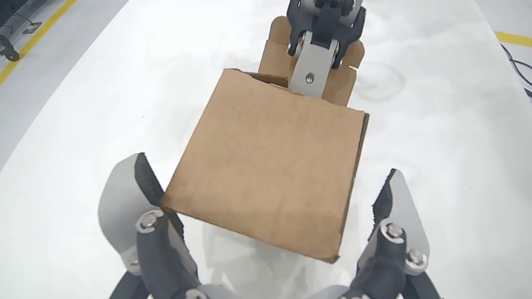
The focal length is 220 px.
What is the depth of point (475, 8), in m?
0.36
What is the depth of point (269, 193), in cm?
11.1
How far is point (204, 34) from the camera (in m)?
0.30
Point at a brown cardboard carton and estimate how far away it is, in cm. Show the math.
Location: (268, 165)
Edge pixels: (193, 132), (352, 186)
Apparent size = sqrt((352 - 193)^2 + (186 - 132)^2) = 168 px
Real size ≈ 8.9 cm
Distance = focal length * real size / apparent size = 220 * 8.9 / 168 = 11.7 cm
